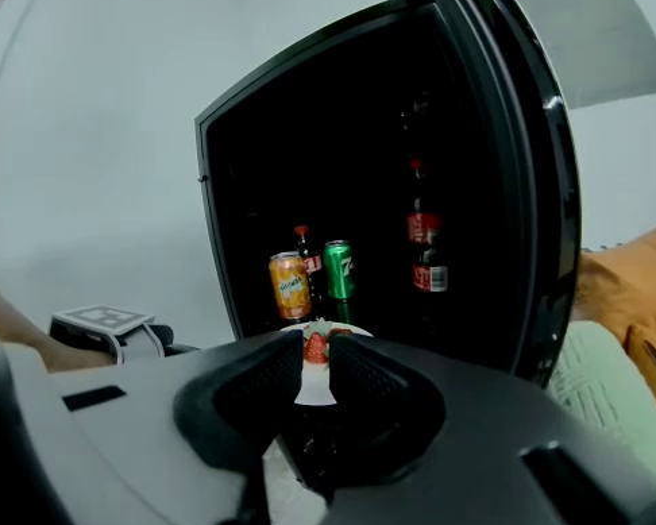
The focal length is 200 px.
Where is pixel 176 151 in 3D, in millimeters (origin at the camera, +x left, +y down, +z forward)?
(462, -326, 469)

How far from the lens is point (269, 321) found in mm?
362

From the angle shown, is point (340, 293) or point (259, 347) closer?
point (259, 347)

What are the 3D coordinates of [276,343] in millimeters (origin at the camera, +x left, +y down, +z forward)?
(24, 39, 94)

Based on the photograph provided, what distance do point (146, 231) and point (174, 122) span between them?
355mm

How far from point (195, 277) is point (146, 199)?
0.270m

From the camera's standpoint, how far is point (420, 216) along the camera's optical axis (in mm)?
277

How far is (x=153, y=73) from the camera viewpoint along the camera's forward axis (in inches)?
13.54

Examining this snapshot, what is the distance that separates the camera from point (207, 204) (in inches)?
10.78

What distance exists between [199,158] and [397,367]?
354mm

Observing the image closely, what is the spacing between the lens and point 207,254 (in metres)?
0.583

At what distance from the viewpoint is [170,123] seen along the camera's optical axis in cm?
43.6

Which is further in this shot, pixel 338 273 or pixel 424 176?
pixel 338 273

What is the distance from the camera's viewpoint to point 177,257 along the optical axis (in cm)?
50.9

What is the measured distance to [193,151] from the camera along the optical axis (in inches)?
20.18

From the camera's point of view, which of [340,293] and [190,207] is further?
[190,207]

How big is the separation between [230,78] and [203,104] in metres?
0.192

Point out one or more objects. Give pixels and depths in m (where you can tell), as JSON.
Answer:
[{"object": "plate", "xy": [315, 383]}, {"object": "green can", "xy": [340, 270], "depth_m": 0.398}, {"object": "orange can", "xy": [289, 286], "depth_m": 0.339}]
